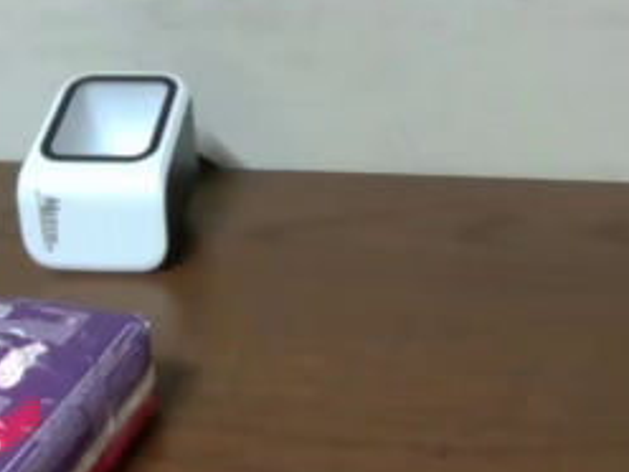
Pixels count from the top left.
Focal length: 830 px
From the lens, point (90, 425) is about 0.31 meters away.
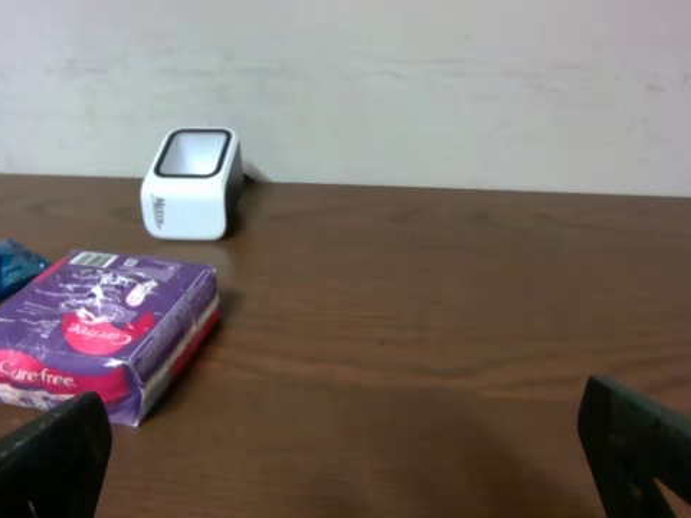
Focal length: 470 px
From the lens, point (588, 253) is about 0.46 meters away.
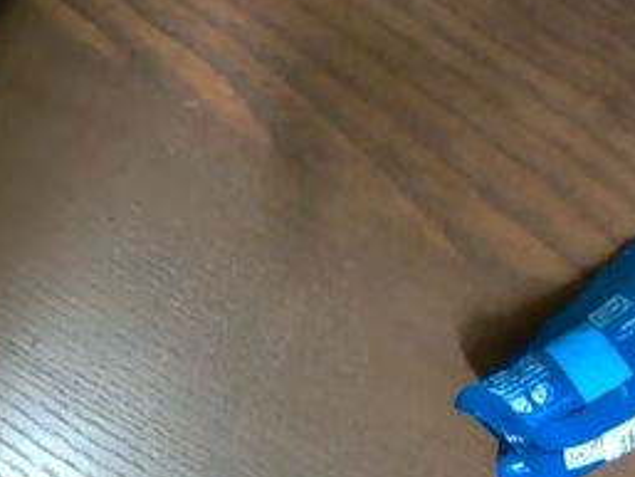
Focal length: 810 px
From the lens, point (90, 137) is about 0.28 meters away.
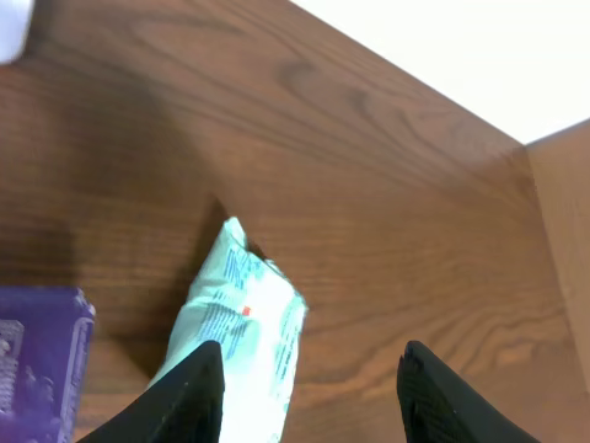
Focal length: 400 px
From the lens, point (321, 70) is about 0.37 meters away.
